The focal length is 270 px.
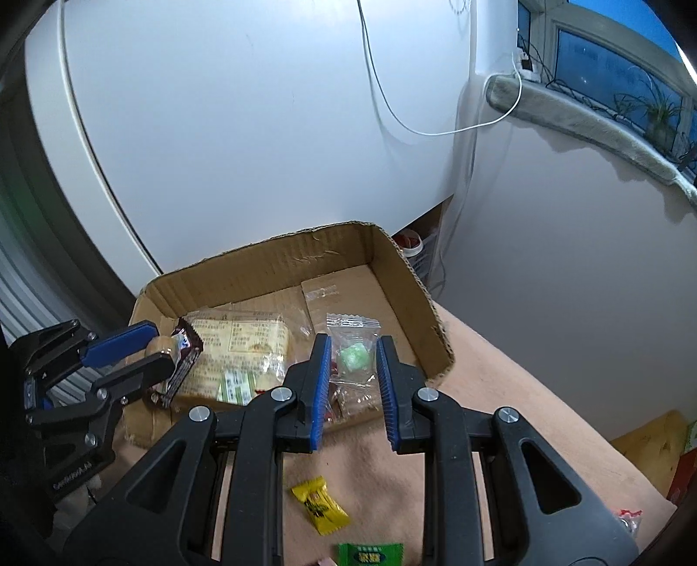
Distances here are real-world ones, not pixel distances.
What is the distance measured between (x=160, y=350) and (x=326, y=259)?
0.19 meters

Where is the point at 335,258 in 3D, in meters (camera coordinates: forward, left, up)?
(0.282, 0.016, 0.018)

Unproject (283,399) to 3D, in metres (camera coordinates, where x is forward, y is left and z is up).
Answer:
(0.075, 0.021, -0.038)

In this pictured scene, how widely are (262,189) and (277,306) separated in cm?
13.5

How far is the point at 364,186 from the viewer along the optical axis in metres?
0.40

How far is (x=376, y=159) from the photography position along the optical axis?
384 millimetres

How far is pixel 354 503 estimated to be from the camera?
146 mm

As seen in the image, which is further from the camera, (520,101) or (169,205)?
(520,101)

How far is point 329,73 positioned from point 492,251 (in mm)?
578

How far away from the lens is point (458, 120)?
466 mm

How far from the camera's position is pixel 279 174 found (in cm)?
29.2

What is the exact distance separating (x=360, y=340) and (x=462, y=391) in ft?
0.43

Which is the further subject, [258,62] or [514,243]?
[514,243]

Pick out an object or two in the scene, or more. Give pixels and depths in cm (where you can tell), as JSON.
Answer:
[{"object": "pink cloth", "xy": [501, 357], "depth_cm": 21.6}, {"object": "large flat cracker packet", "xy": [238, 344], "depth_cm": 19.7}, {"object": "white panel", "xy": [262, 131], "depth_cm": 24.3}, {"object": "green candy", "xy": [355, 355], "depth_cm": 12.8}, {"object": "green sachet", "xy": [370, 555]}, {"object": "yellow wrapped candy", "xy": [320, 510]}]

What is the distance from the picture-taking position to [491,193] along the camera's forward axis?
1.790 feet

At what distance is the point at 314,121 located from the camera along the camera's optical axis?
277 millimetres

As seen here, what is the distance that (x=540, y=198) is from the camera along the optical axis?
1.467 feet

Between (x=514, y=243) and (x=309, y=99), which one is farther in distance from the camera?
(x=514, y=243)
